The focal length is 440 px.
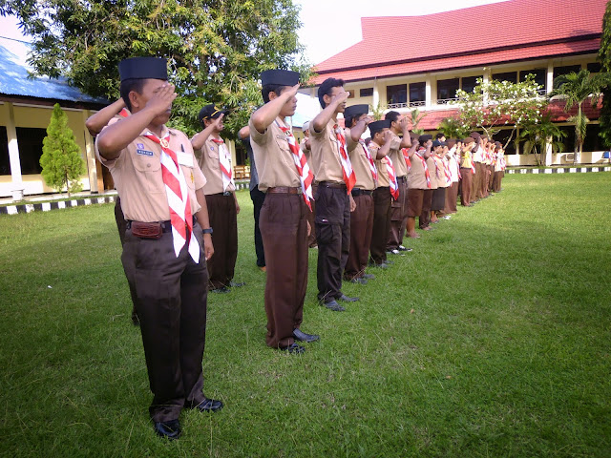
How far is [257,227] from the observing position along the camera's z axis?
5.94 m

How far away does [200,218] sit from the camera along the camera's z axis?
107 inches

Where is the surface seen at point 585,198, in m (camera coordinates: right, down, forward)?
(7.11, -0.76, 11.23)

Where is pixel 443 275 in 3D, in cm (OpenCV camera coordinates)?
(163, 55, 523)

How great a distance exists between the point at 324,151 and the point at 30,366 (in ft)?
9.90

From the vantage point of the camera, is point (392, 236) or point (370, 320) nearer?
point (370, 320)

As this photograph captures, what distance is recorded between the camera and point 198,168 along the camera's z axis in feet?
8.94

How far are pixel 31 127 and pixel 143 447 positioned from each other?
16.5 m

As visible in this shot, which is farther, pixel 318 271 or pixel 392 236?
pixel 392 236

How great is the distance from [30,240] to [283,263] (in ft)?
22.9

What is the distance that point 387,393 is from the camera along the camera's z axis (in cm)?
275

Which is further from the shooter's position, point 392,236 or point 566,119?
point 566,119

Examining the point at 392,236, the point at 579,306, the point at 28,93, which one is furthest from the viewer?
the point at 28,93

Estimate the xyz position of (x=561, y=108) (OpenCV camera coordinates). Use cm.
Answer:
(1343, -633, 2319)

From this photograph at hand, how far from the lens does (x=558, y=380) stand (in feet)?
9.23

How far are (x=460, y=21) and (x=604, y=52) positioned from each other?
32.0 feet

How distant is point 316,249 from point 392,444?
4.97 metres

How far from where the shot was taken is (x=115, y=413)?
263 cm

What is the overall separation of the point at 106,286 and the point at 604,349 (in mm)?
4968

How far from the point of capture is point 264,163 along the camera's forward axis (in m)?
3.39

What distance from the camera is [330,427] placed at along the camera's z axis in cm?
245

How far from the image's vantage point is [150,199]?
89.0 inches

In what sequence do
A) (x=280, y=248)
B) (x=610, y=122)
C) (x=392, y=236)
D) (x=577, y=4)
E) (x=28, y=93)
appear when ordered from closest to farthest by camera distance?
(x=280, y=248)
(x=392, y=236)
(x=28, y=93)
(x=610, y=122)
(x=577, y=4)
